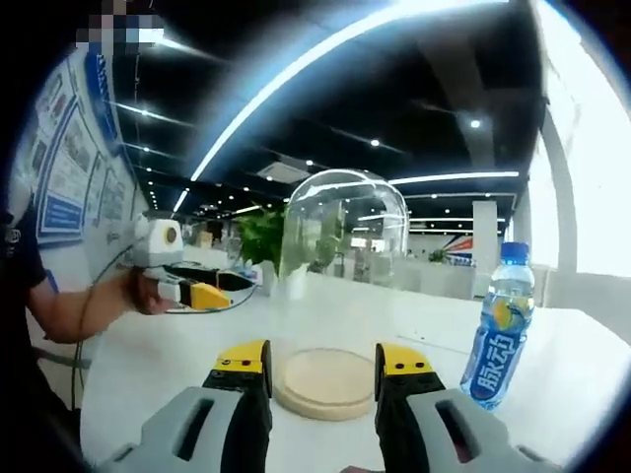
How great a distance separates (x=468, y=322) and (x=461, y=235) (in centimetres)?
495.0

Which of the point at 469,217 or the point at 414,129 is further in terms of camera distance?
the point at 469,217

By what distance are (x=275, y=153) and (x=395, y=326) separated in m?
3.785

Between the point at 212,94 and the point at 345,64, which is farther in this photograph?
the point at 212,94

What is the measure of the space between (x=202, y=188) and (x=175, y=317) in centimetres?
531.3

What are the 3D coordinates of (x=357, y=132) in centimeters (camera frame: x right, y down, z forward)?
(51.9, -170.8, 289.6)

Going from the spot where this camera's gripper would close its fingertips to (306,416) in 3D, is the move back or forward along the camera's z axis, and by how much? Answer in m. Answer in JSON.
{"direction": "forward", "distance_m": 0.039}

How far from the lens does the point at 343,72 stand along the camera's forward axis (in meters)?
1.804

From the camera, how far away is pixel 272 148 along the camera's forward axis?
3.444 meters

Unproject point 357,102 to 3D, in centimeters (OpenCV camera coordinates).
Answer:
(44.2, -184.3, 228.8)

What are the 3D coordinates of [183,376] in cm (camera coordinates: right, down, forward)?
(-17.9, 17.2, 17.9)

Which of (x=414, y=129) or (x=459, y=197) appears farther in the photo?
(x=459, y=197)

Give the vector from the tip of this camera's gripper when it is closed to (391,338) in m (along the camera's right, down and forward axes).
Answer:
(0.140, 0.159, 0.286)

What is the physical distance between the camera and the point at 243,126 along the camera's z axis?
2.829 m

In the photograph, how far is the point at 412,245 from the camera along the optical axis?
484.6cm

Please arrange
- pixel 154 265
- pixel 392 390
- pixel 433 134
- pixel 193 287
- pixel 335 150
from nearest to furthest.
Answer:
pixel 392 390
pixel 193 287
pixel 154 265
pixel 433 134
pixel 335 150

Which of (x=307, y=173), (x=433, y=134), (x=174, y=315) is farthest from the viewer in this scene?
(x=307, y=173)

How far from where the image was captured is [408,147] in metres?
3.004

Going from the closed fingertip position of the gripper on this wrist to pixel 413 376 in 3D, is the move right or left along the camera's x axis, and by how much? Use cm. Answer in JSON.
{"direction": "right", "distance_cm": 2.6}

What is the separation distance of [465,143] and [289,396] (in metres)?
3.726

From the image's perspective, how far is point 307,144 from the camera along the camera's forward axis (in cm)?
331.2

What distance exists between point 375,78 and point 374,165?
195.0cm

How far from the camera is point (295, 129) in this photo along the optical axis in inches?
115.82

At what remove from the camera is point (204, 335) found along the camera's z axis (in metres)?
0.315

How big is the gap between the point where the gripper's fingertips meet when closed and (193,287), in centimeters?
15.0

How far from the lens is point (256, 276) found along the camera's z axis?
847 millimetres

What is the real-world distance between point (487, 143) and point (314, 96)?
9.137 feet
